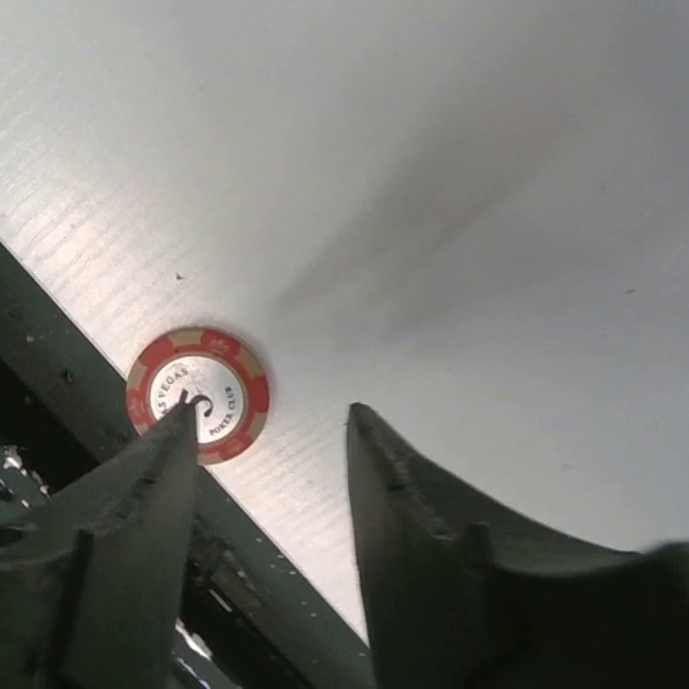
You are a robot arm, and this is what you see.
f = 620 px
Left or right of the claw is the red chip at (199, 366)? left
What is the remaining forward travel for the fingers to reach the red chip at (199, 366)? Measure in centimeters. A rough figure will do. 2 centimeters
